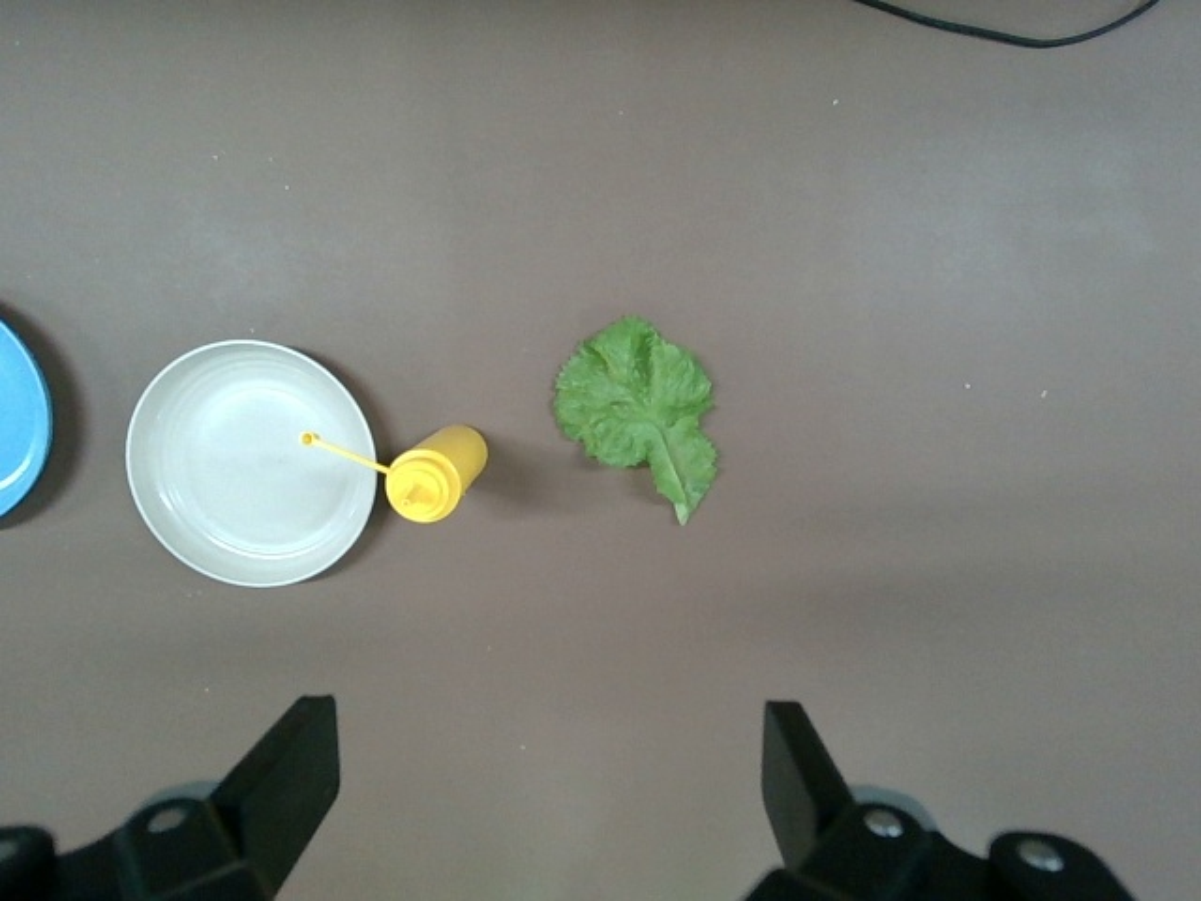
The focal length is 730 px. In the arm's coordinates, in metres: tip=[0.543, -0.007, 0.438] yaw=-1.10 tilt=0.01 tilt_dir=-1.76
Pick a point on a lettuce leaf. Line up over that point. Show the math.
Lettuce leaf: pixel (637, 402)
Going straight down, the gripper lands at: (584, 462)
Gap right in the image ≈ 0.042 m
Gap up in the image ≈ 0.049 m
Image right, in the arm's axes = (cos(yaw), sin(yaw)) = (cos(-1.10), sin(-1.10)) = (0.454, -0.891)
Image up, in the arm's axes = (-sin(yaw), cos(yaw)) = (0.891, 0.454)
Move = gap right × image right + gap up × image up = 0.042 × (0.454, -0.891) + 0.049 × (0.891, 0.454) = (0.063, -0.015) m
Goal = tip + move = (0.543, -0.007) + (0.063, -0.015) = (0.606, -0.022) m
Length of the move = √(0.063² + (-0.015)²) = 0.065 m
Lined up already (within 0.02 m)? 0.065 ≥ 0.02, so no
